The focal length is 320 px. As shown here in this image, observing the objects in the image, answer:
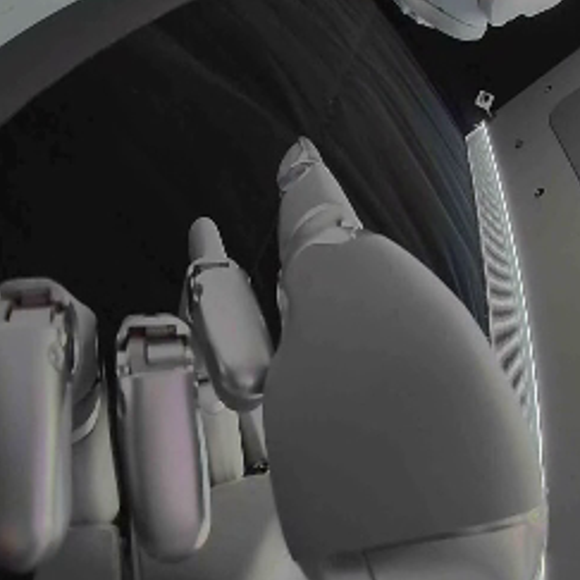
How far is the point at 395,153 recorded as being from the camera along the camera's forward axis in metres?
1.26

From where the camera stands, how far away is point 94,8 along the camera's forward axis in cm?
21.6

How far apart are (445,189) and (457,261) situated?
40.9 cm

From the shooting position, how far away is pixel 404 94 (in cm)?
170.7

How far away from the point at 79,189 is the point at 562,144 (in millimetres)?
2665

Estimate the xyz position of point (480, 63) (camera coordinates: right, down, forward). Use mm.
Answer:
(1719, -1636, 2314)

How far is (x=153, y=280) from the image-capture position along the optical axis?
0.47m

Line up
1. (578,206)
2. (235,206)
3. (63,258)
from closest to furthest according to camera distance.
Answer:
(63,258) → (235,206) → (578,206)

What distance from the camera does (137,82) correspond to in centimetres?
51.2

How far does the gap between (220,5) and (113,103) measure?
464 millimetres

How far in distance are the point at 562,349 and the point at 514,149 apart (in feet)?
5.09

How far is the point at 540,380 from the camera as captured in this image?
3.987 feet

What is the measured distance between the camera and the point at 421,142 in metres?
1.62

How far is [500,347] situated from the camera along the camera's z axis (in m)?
1.49

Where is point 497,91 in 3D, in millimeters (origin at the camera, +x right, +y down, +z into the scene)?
(1944, -1485, 2416)

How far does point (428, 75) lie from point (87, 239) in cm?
294.5

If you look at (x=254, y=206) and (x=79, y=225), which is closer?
(x=79, y=225)

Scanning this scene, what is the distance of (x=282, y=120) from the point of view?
78.3 centimetres

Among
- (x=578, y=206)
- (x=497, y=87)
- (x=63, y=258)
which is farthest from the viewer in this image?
(x=497, y=87)

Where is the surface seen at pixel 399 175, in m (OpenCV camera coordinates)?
(0.446, -0.373, 1.227)

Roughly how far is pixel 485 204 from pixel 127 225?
2441mm

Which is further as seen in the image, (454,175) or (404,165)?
(454,175)

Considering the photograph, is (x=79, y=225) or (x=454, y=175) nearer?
(x=79, y=225)
